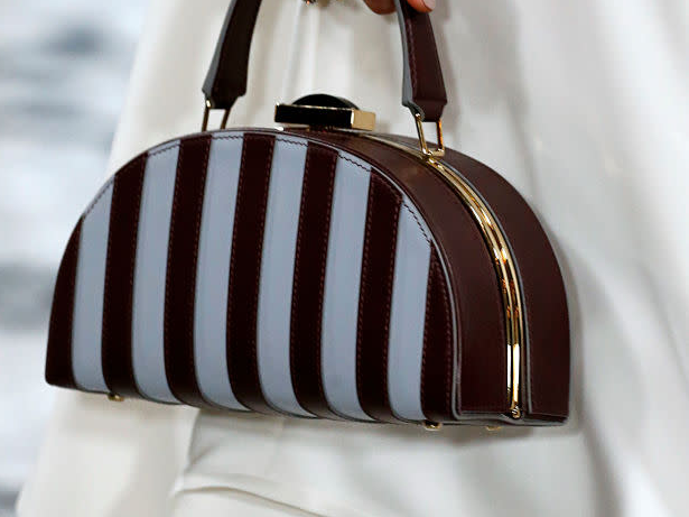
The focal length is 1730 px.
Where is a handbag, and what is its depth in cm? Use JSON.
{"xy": [316, 264], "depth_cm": 79.7}
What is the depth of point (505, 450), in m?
0.826
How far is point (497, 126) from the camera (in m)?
0.848
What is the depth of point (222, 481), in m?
0.871
